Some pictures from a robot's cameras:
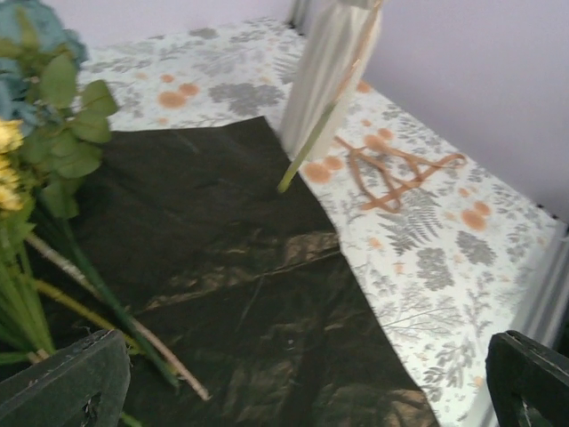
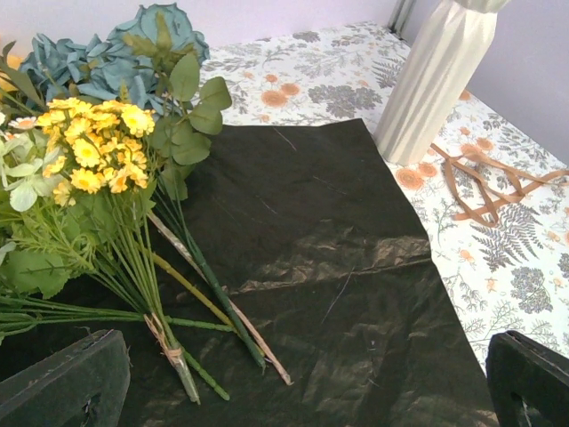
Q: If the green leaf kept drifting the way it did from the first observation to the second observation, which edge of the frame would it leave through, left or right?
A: right
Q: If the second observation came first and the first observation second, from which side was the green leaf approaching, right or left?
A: right
